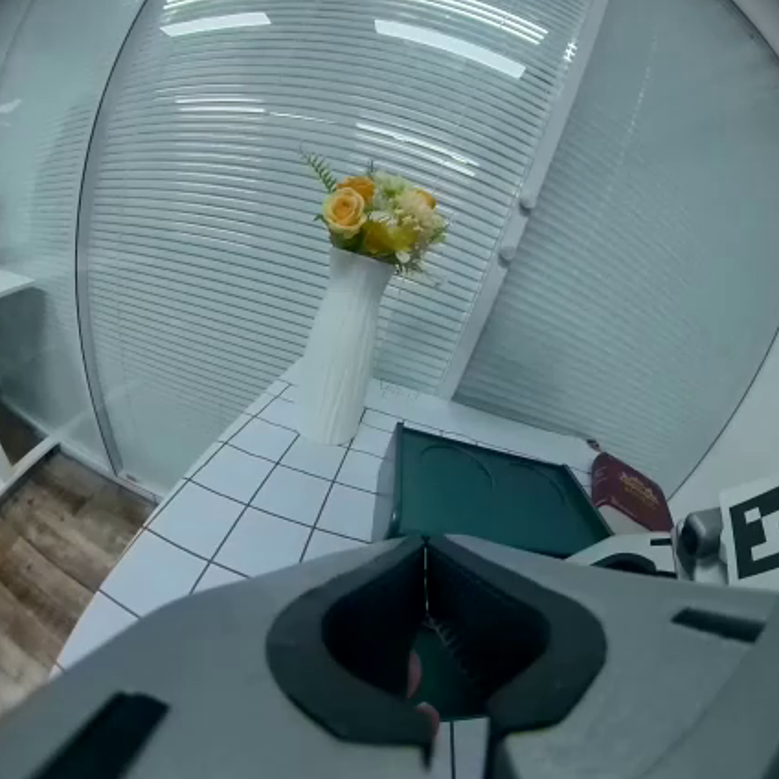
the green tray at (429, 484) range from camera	258 millimeters
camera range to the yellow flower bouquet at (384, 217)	206 millimeters
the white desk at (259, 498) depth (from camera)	249 millimeters
